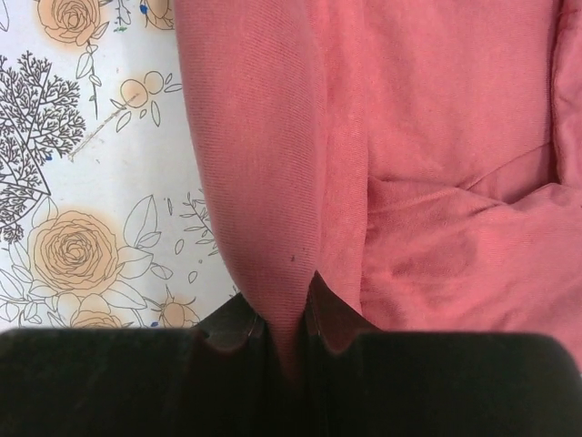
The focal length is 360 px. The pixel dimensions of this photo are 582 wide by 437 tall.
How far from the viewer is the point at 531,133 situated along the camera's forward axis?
0.166 metres

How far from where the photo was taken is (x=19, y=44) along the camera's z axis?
15.3 centimetres

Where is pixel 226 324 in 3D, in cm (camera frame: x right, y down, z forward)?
(-1.5, 2.3, 8.2)

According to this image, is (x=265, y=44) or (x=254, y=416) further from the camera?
(x=265, y=44)

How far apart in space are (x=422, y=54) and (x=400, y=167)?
49mm

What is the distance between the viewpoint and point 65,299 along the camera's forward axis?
6.50 inches

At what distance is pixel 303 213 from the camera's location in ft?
0.313

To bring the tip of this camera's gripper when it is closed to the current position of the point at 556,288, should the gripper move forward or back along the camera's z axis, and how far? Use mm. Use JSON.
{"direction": "forward", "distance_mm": 26}

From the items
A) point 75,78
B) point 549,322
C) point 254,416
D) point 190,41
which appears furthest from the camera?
point 549,322

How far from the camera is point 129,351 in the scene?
3.3 cm

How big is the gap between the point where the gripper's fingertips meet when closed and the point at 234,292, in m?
0.036

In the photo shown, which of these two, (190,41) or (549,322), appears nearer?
(190,41)

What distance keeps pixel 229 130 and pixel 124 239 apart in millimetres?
102

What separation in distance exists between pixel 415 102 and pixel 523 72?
0.055 meters

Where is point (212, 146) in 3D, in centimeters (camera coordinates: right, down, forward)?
(-2.0, -1.9, 9.1)

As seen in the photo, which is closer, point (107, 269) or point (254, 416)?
point (254, 416)

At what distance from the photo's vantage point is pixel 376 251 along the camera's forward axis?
0.156 metres

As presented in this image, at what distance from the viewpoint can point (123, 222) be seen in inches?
6.42

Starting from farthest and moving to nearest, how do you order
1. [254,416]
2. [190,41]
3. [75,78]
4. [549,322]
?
[549,322]
[75,78]
[190,41]
[254,416]

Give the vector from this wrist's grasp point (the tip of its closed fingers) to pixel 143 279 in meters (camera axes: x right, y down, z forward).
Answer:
(-0.068, 0.008, 0.017)

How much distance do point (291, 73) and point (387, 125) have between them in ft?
0.243

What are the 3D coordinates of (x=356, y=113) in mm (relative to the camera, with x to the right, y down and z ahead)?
(27, -46, 149)

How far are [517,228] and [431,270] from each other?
46 mm

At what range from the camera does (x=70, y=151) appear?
0.158m

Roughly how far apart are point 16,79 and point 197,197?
92 millimetres

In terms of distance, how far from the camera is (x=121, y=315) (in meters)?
0.167

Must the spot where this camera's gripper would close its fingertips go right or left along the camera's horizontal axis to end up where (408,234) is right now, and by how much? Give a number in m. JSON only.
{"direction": "right", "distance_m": 0.052}
